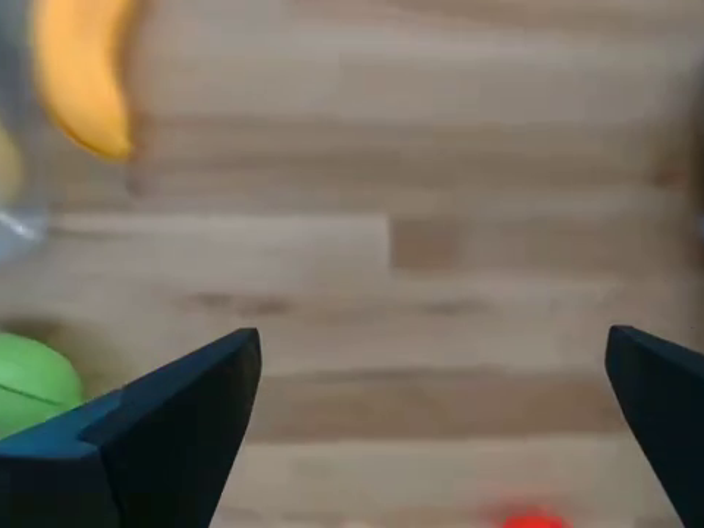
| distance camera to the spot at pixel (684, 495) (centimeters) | 7.8 |
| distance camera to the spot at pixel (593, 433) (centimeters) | 27.6 |
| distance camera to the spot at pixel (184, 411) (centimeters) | 7.7 |
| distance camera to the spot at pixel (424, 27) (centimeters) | 25.6 |
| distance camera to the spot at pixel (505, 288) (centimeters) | 26.9 |
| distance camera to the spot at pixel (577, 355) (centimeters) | 27.1 |
